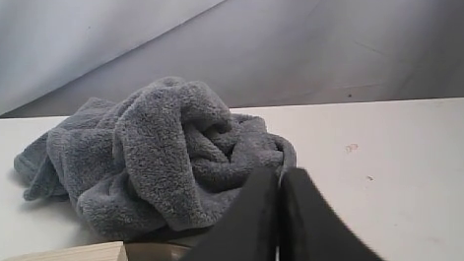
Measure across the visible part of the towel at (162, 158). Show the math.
Real size ≈ 26.7 cm
Opposite edges: (24, 197), (266, 130)
Size in pixels = √((266 - 24)² + (197 - 130)²) = 251 px
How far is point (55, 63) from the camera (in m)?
0.95
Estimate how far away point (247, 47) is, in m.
0.94
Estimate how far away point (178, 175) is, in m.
0.42
